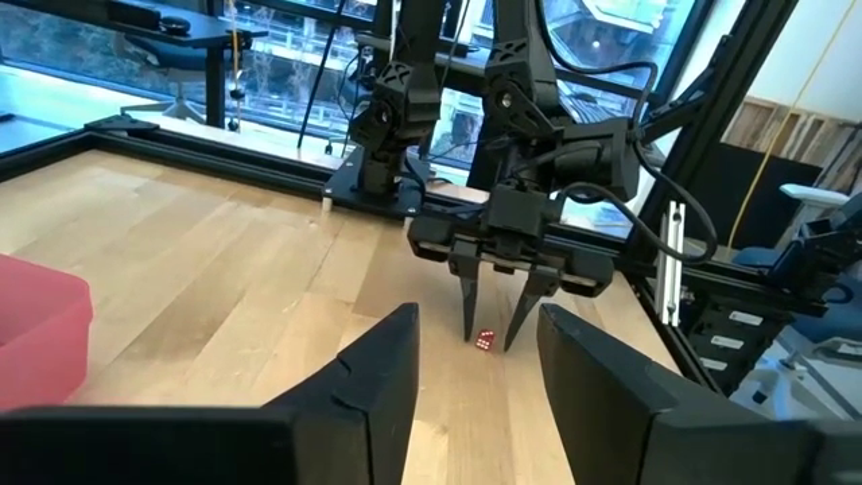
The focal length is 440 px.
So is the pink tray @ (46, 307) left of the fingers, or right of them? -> left
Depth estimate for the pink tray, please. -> 0.264 metres
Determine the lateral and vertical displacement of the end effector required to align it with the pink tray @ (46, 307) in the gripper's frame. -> left: 0.248 metres; down: 0.069 metres
